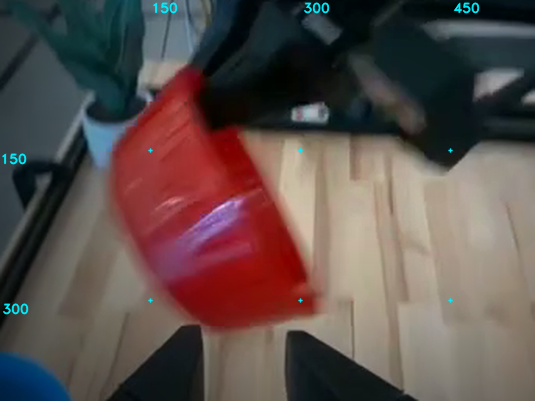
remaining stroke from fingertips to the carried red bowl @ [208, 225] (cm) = 6.7
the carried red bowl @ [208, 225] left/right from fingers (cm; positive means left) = +0.9
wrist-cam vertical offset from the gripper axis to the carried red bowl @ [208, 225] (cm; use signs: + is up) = +0.9
